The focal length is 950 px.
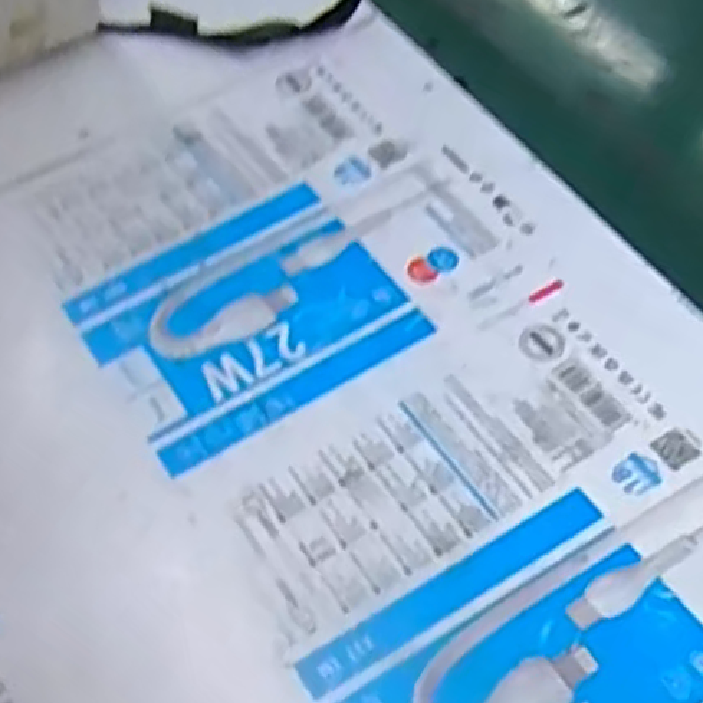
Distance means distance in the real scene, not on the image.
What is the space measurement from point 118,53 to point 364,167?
141 millimetres

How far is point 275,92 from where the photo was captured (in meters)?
0.464

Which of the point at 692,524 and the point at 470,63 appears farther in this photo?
the point at 470,63

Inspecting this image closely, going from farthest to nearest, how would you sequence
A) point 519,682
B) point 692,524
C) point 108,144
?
point 108,144 → point 692,524 → point 519,682

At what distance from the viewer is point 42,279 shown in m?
0.401

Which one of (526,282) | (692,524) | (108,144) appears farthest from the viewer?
(108,144)

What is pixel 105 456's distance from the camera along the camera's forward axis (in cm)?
35.3

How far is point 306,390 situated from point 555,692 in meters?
0.142

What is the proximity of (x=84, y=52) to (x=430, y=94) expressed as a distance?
6.66 inches

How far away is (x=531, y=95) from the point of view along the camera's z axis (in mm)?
468

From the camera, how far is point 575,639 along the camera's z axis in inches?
12.46

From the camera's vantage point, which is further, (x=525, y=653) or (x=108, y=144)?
(x=108, y=144)

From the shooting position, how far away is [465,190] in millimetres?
429

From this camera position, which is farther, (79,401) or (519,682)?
(79,401)

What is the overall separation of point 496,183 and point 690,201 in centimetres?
8.4

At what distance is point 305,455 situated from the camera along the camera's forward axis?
0.354 m

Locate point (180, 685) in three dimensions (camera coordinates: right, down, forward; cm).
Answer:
(-5.6, 11.0, 30.1)

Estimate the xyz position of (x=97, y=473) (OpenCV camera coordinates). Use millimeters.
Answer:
(-96, 46, 348)

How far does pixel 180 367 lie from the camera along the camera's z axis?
37.6 centimetres

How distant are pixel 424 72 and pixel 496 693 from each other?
291mm

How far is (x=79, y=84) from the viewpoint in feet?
1.512

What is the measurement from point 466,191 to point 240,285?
108 millimetres

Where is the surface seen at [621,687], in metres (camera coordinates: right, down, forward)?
(0.086, 0.108, 0.308)
